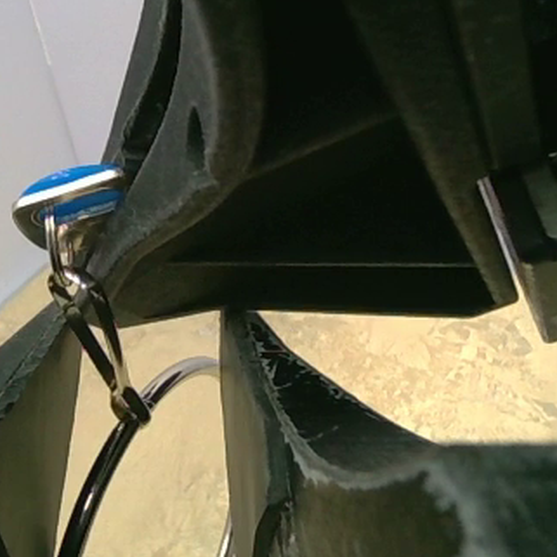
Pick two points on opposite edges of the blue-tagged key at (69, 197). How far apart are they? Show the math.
Real size: about 1.1 cm
Opposite edges: (56, 171), (82, 224)
Size in pixels = sqrt((82 - 56)^2 + (224 - 171)^2) = 59 px
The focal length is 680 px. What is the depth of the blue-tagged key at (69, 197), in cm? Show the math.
Depth = focal length * real size / size in pixels = 680 * 1.1 / 59 = 12.7 cm
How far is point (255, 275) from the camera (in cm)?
12.8
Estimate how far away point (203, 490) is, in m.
0.498
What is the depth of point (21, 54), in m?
0.827
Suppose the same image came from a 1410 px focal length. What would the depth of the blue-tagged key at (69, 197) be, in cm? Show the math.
Depth = focal length * real size / size in pixels = 1410 * 1.1 / 59 = 26.3 cm
